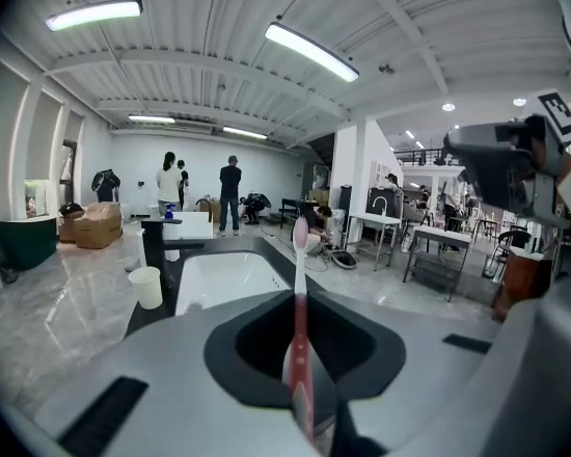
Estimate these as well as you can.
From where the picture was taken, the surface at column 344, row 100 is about 2.226 metres away.
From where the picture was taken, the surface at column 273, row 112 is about 3.109 metres away.
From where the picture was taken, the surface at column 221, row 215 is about 3.166 metres away.
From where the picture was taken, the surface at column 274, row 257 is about 0.665 metres away.
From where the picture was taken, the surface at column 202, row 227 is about 1.629 metres away.
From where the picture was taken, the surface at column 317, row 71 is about 1.598 metres away.
